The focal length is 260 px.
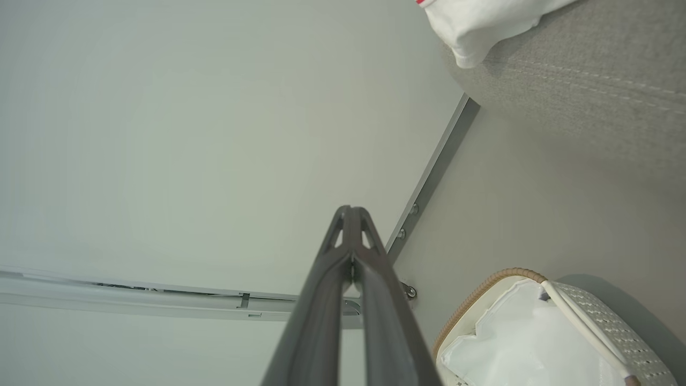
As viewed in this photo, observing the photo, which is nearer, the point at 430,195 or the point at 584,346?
the point at 584,346

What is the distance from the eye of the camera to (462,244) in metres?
0.65

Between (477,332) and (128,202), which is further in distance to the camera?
(128,202)

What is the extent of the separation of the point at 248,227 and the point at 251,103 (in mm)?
340

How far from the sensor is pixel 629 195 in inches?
14.08

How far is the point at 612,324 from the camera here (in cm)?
28.6

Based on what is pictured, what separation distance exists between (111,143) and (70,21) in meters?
0.23

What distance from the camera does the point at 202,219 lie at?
2.266 feet

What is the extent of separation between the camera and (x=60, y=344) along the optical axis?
522 mm

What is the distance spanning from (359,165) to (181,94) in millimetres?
433

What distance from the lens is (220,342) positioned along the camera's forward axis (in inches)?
26.07

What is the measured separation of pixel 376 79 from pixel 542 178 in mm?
392

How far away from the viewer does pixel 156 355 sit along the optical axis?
58.2 cm

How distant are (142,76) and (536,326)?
2.714 feet

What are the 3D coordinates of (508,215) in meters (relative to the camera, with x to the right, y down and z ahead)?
(0.345, 0.048, 0.543)

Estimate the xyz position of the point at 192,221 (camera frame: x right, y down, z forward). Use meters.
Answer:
(-0.399, 0.078, 0.686)

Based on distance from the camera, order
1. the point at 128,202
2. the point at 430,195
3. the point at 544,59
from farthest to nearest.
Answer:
the point at 430,195, the point at 128,202, the point at 544,59

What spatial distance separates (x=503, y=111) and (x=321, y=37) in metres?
0.40

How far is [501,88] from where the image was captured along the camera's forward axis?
0.791 ft

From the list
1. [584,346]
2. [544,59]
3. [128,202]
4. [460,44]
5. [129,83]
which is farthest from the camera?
[128,202]

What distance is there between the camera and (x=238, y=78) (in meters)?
0.54

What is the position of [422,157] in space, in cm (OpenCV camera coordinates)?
(21.5, -9.4, 70.7)

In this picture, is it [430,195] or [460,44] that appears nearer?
[460,44]
